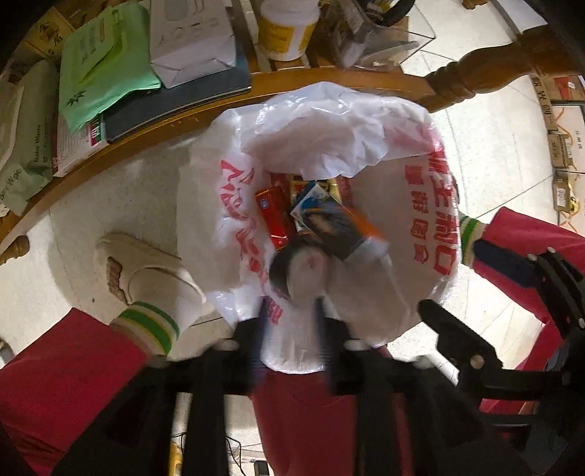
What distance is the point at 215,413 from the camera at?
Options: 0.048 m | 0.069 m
0.048 m
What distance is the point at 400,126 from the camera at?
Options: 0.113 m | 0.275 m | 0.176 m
0.176 m
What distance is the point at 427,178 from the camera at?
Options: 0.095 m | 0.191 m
0.191 m
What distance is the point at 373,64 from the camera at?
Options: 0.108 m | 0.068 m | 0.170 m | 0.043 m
0.170 m
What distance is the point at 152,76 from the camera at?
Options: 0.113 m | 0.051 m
0.113 m
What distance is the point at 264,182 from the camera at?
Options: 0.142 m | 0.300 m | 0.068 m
0.300 m
